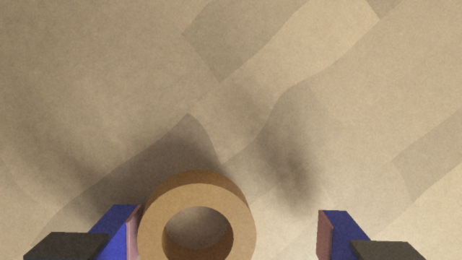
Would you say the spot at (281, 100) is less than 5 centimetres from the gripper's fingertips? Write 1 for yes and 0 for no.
0

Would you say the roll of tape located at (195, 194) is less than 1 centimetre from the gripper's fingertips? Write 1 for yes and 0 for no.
0

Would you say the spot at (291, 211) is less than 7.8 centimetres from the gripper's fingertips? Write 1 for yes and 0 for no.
1

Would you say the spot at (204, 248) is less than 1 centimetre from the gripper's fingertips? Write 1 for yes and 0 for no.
0

